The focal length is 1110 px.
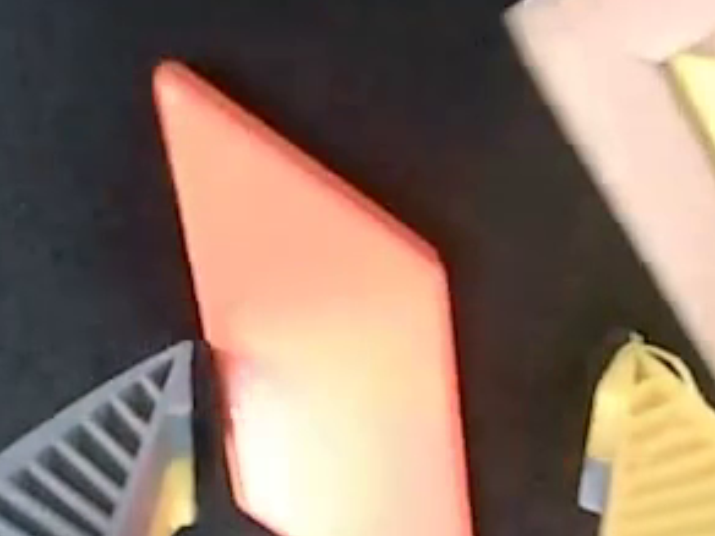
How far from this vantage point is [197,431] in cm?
12.6

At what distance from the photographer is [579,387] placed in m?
0.129

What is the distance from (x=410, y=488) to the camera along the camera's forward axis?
0.126 metres

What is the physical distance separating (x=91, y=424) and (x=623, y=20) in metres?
0.065

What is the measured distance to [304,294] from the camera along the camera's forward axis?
0.389 ft

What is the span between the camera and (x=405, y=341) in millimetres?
121

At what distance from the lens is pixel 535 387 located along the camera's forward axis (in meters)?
0.128

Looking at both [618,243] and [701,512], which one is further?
[618,243]

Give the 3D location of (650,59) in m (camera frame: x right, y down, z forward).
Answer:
(0.028, -0.020, 0.110)

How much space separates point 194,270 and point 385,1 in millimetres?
35

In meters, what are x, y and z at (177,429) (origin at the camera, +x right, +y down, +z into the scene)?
(-0.018, 0.016, 0.114)

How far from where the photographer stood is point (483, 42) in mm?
112

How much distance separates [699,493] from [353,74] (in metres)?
0.051

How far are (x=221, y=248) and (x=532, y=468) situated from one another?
45mm

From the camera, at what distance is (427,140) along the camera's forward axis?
0.116m

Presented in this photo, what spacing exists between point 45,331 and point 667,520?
0.068 m

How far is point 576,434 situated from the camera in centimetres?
13.1

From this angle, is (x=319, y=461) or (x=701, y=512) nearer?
(x=701, y=512)

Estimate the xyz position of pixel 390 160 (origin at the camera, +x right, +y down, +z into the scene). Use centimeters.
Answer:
(0.3, -1.1, 11.7)

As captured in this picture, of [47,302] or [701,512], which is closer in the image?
[701,512]
